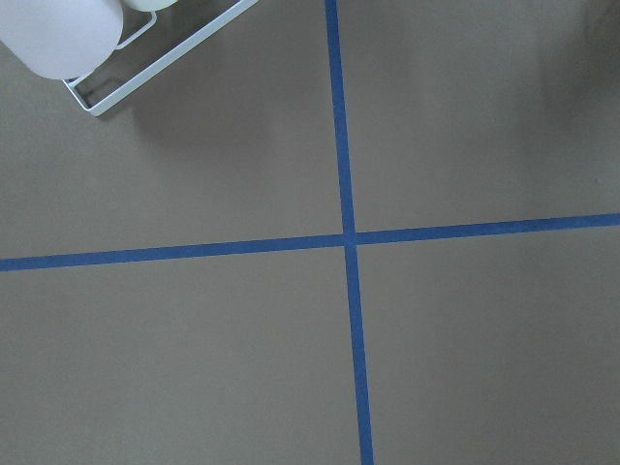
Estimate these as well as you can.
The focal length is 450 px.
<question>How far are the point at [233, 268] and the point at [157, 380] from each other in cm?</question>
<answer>10.9 cm.</answer>
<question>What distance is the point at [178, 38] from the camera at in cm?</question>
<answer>37.8 cm.</answer>
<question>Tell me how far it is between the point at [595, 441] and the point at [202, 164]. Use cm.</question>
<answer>38.7 cm.</answer>
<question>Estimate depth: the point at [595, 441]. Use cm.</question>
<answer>35.7 cm.</answer>
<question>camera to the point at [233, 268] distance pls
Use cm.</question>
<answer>36.8 cm.</answer>
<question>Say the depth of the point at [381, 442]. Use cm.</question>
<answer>35.9 cm.</answer>
